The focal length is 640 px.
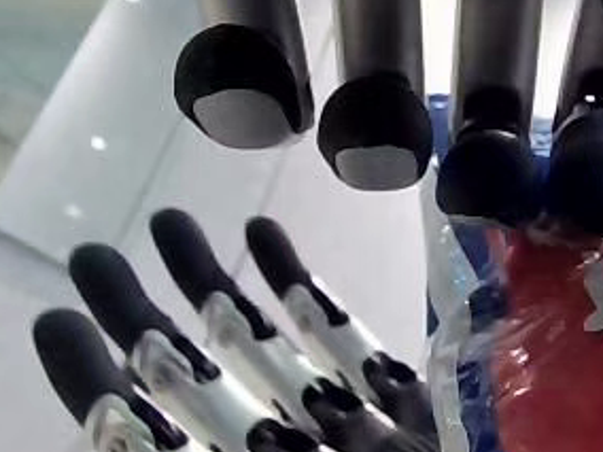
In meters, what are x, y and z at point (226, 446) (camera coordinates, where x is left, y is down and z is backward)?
(0.018, 0.055, -0.167)

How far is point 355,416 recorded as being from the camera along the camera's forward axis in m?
0.165

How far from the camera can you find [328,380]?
0.574 feet

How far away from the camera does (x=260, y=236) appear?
22.9 centimetres

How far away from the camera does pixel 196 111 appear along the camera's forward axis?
0.350 feet

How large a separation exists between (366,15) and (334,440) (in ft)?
0.346

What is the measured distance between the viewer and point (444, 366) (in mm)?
95

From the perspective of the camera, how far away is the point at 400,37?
0.360 feet

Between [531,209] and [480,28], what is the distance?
0.034 m

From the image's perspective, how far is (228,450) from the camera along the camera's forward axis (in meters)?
0.166

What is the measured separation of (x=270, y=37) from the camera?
0.107 metres

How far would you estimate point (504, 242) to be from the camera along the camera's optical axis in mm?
107

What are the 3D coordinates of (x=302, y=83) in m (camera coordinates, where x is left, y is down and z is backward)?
(-0.001, -0.024, -0.111)

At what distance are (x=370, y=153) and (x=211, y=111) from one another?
2.6 cm

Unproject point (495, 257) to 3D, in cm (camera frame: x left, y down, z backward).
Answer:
(-3.4, 0.5, -10.7)

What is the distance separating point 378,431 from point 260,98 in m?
0.097
